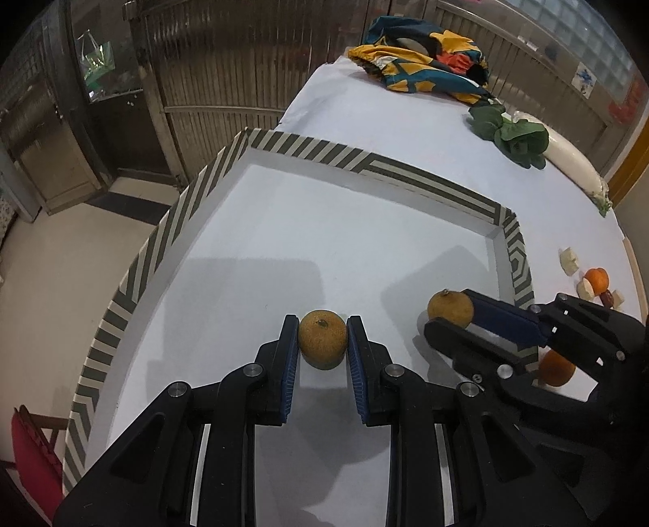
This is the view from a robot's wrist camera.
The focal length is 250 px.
Input: Which is the more distant of the point at column 481, row 216 and the point at column 188, row 78?
Output: the point at column 188, row 78
Input: Which is the more distant of the point at column 365, row 312 and the point at column 113, row 325?
Output: the point at column 365, row 312
Input: Which is the more distant of the point at column 211, row 195 and the point at column 273, row 415?
Output: the point at column 211, row 195
Input: So how far away from us is the point at column 351, row 183 in this picture? (in centimeters)
Output: 18.4 centimetres
Input: how far the point at column 211, row 195 from the point at column 188, row 78
(in centimeters)
Output: 78.2 centimetres
Input: The point at column 113, row 325 and the point at column 365, row 312: distance? (in centimeters)
Output: 13.9 centimetres
Input: How far do you reckon the point at column 481, row 216 is from the point at column 273, row 415? (in centimeters)
Output: 19.5 centimetres
